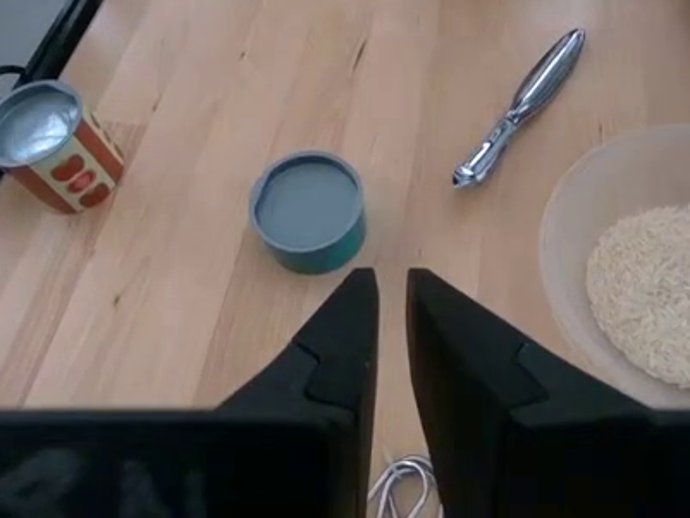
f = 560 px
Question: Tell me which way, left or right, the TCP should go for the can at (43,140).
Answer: The answer is left.

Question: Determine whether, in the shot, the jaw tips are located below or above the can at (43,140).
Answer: The jaw tips appear below the can at (43,140) in the shot.

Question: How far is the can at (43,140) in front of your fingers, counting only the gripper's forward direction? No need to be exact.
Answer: The can at (43,140) is 23 cm ahead.

